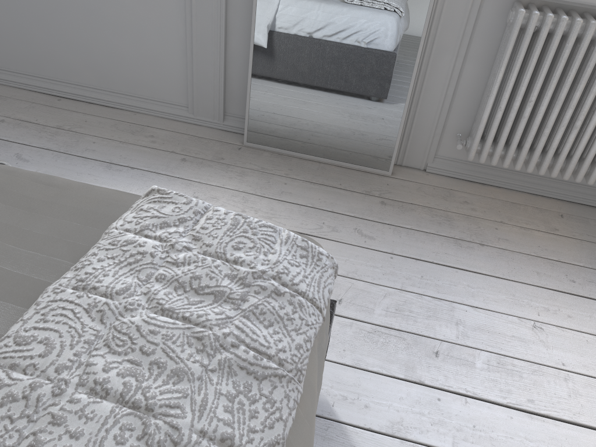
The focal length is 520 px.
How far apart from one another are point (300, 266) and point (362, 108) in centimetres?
138

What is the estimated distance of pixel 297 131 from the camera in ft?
7.30

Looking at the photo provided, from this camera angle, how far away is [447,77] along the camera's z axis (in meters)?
2.05

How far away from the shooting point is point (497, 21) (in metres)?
1.92

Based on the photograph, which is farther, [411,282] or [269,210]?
[269,210]

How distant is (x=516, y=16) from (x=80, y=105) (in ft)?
6.31

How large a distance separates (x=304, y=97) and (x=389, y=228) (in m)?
0.66

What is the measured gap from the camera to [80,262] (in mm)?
781

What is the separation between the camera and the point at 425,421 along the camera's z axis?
1.30 meters

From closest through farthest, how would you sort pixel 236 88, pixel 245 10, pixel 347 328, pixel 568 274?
1. pixel 347 328
2. pixel 568 274
3. pixel 245 10
4. pixel 236 88

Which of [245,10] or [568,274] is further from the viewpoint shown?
[245,10]

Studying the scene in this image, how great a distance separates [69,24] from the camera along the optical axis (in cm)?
232

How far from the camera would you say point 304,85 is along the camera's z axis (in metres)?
2.12

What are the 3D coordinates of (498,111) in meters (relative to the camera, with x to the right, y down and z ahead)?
(0.77, -0.42, 1.97)

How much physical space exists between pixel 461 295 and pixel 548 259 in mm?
448

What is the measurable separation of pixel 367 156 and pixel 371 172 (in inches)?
2.9

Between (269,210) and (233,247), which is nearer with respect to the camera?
(233,247)

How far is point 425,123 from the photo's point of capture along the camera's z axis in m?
2.18

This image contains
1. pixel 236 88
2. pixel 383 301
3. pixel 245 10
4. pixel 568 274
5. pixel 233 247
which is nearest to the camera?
pixel 233 247

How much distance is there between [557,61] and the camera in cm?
186

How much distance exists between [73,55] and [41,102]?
0.91 feet

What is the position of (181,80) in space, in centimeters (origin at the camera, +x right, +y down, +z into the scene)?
(-53, -64, 235)

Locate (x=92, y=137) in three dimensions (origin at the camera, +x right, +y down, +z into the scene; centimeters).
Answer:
(-89, -37, 224)
